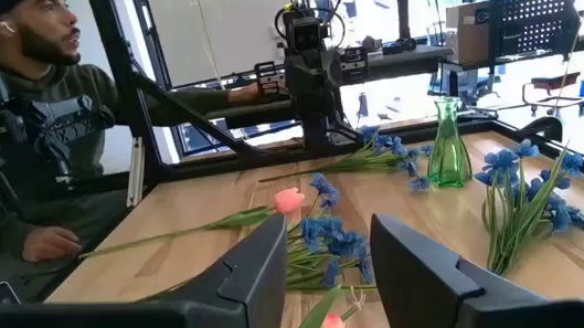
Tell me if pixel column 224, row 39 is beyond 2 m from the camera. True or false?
true
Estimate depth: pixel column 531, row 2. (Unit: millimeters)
Around 2083 mm.
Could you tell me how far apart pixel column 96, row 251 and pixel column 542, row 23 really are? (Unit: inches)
I get 101.2 in.
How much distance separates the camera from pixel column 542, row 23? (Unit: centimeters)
I'd estimate 210.3 cm.
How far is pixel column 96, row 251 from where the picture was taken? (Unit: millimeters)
532 mm.
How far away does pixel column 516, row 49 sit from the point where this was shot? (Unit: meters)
Looks like 2.174 m.
